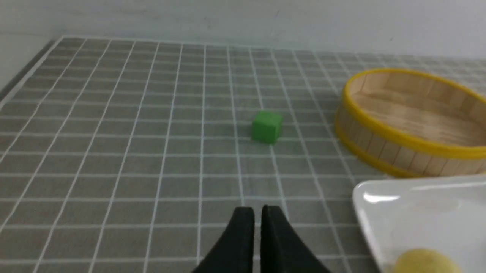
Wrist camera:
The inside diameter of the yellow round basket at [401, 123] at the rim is 0.20m.
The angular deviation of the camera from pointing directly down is 53 deg.
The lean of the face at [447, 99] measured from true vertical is 15 deg.
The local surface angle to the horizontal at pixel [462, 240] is 1 deg.
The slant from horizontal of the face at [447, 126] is 7 deg.
